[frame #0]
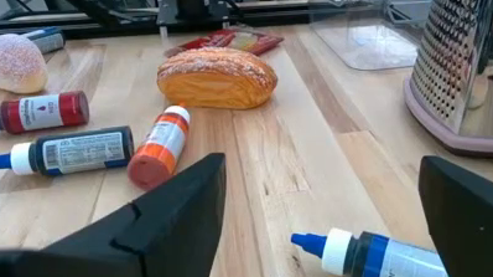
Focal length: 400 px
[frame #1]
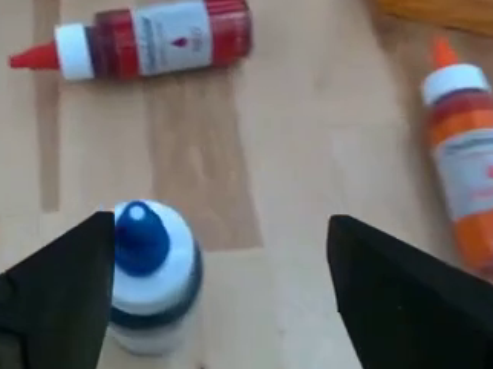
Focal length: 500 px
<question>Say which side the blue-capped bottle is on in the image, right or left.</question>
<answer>left</answer>
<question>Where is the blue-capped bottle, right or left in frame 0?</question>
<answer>right</answer>
